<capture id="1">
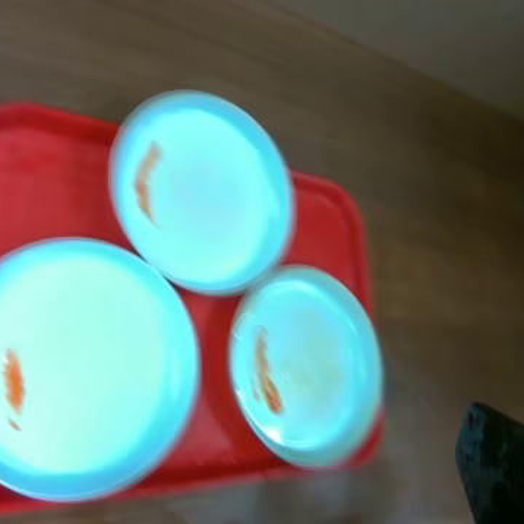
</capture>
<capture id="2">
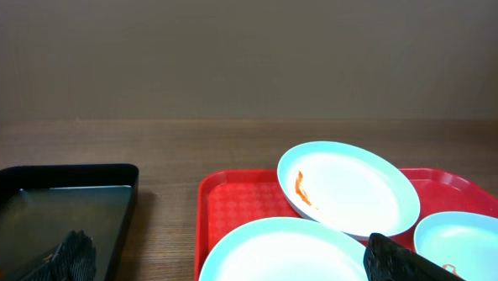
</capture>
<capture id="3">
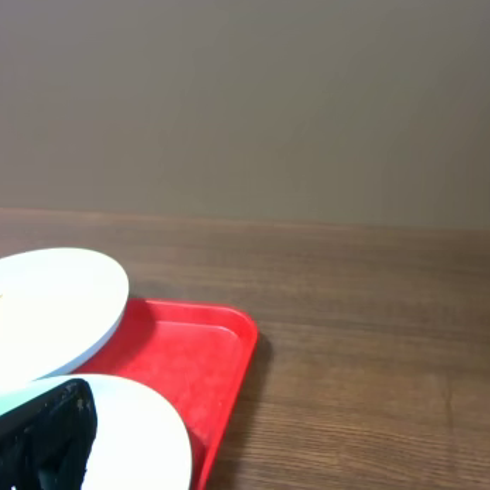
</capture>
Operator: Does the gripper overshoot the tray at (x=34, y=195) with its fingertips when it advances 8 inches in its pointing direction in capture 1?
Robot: no
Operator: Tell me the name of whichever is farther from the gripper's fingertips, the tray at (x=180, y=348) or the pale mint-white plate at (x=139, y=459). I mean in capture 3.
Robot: the tray
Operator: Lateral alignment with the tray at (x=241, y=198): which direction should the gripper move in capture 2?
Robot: right
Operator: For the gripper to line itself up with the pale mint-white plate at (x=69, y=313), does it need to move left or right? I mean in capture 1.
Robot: left
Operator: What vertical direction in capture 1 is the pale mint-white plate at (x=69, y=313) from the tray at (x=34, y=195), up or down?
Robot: down
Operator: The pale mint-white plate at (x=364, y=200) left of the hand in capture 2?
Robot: no
